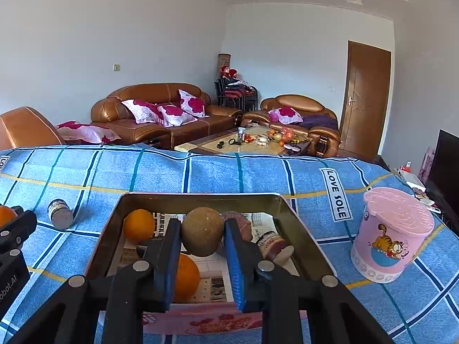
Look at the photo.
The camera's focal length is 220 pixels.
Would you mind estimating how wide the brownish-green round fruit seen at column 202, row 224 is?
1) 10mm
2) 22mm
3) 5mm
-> 2) 22mm
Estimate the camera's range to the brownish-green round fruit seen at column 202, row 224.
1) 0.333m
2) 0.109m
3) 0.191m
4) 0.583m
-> 2) 0.109m
